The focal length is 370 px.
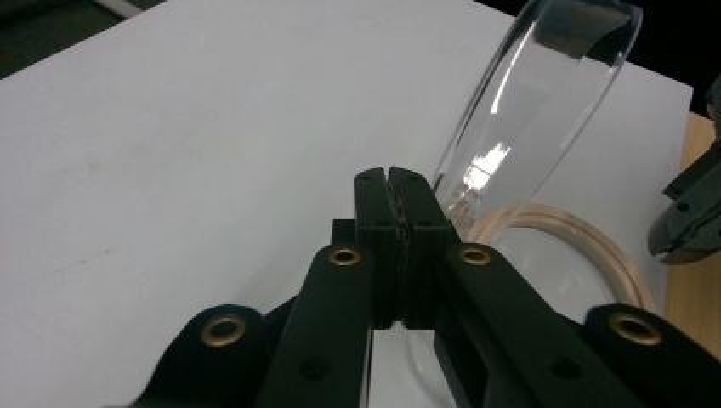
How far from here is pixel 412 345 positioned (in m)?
0.212

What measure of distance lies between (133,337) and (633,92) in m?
0.489

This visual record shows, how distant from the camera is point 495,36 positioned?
1.359ft

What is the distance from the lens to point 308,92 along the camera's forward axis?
0.322 m

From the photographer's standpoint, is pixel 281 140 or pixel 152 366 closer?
pixel 152 366

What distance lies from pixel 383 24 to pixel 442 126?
158 millimetres

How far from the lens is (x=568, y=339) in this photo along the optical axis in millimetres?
56

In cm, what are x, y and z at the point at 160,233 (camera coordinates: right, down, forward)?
(-12.5, 1.8, 23.0)

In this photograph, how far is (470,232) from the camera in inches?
6.22

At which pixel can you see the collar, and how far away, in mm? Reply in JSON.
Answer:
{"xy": [585, 247], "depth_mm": 162}

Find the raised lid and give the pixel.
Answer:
(527,102)

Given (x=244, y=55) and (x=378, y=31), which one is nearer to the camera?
(x=244, y=55)

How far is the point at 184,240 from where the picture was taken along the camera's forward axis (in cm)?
23.0

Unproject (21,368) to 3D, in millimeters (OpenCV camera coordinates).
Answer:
(-167, 81, 181)

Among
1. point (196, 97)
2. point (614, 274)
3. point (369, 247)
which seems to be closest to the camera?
point (369, 247)

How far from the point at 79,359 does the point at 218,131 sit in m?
0.170

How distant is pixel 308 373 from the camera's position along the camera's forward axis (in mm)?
52

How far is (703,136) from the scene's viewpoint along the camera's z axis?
36.5 cm

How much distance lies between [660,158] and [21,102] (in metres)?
0.531
